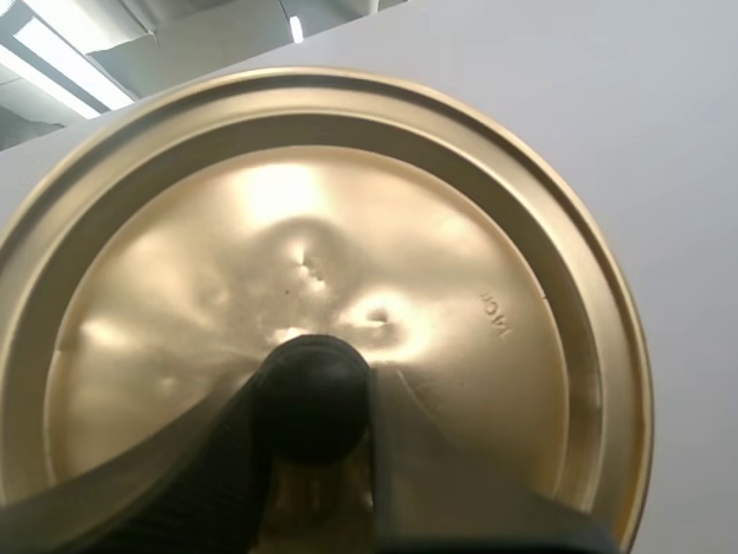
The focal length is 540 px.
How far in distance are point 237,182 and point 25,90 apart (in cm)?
94.7

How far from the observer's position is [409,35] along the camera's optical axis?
352 mm

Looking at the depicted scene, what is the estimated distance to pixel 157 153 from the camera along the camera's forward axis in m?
0.151

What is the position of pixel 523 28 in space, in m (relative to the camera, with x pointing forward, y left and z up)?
(0.355, -0.103, 0.166)

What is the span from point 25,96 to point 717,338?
1037 millimetres

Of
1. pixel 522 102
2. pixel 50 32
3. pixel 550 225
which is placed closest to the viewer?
pixel 550 225

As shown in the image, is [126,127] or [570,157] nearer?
[126,127]

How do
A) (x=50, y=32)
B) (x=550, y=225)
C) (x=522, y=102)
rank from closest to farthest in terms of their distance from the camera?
(x=550, y=225) < (x=522, y=102) < (x=50, y=32)

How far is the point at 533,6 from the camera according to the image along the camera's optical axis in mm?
356

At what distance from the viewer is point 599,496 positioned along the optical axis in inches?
5.33

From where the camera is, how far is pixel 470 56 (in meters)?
0.352

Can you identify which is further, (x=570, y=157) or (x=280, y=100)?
(x=570, y=157)

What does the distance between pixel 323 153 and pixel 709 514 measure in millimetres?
375

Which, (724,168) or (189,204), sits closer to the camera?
(189,204)

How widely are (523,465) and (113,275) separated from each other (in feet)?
0.409

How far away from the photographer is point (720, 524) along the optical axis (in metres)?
0.359

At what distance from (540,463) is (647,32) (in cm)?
33.7

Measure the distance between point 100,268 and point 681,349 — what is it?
358 mm

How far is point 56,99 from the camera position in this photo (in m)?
0.919

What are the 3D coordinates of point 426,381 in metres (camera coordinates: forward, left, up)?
(0.147, -0.016, -0.028)

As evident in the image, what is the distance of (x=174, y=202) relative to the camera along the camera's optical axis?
0.156 meters

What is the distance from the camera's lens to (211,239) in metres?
0.154

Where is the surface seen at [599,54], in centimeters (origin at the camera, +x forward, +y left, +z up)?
(35.6, -15.5, 15.0)
